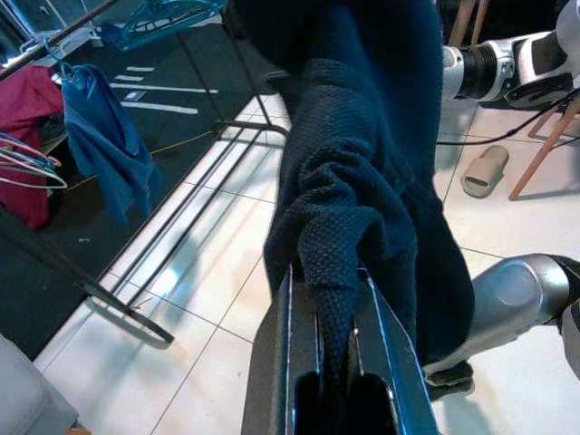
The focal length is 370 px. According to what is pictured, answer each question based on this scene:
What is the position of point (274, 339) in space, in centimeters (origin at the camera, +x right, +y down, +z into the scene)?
(-0.4, 2.4, 6.9)

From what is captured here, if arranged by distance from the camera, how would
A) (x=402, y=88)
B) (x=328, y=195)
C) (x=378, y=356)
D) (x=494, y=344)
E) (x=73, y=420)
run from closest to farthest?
(x=378, y=356) → (x=328, y=195) → (x=402, y=88) → (x=494, y=344) → (x=73, y=420)

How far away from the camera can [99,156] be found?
39.61 inches

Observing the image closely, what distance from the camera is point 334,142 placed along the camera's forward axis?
10.0 centimetres

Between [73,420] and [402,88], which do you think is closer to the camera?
[402,88]

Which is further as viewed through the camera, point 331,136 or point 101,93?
point 101,93

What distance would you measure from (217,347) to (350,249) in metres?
1.099

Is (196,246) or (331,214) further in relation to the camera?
(196,246)

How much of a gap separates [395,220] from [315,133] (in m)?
0.034

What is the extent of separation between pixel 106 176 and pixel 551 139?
52.15 inches

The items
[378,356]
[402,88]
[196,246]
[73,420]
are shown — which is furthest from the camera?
[196,246]

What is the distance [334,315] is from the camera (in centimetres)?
7.1

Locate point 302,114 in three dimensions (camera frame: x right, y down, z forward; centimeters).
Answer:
(0.3, -3.2, 11.7)

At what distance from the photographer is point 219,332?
111.1 centimetres

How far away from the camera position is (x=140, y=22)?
3.290 feet

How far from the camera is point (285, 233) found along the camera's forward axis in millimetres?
90

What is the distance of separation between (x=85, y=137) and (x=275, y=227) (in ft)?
3.430

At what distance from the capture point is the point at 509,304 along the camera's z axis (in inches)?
18.05

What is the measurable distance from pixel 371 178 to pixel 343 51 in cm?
5.2

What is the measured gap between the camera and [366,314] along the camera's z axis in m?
0.072

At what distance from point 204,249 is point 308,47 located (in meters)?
1.244

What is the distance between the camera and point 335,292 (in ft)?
0.239

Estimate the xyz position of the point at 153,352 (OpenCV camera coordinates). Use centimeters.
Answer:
(-42.4, 41.8, 109.9)
